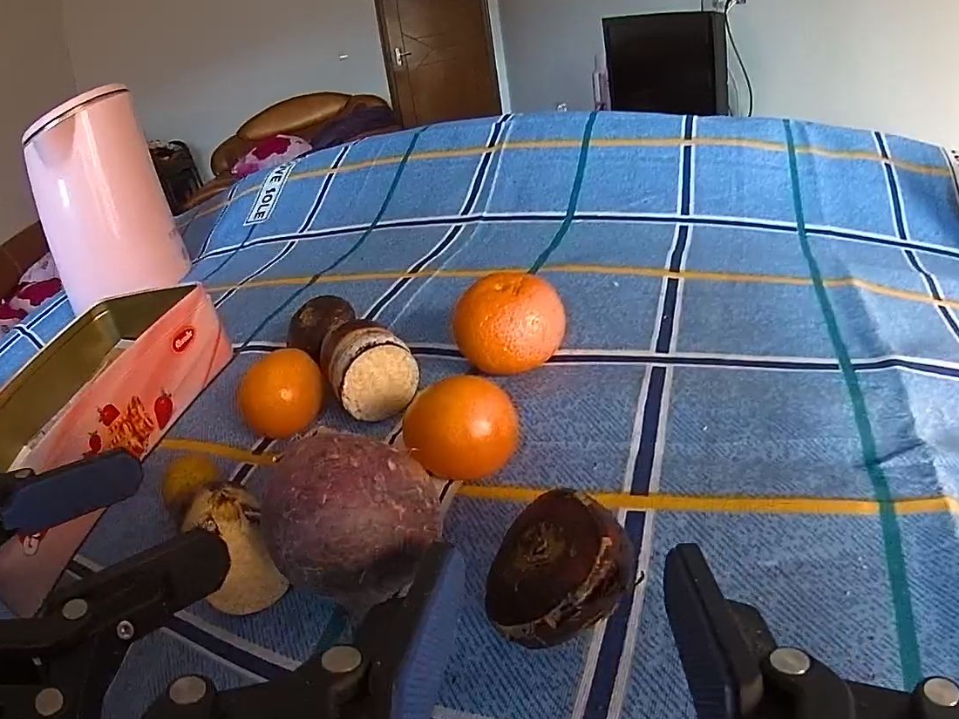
### 6 centimetres of clearance, enough for the dark half-fruit located at <558, 578>?
(A) Yes (B) No
(A)

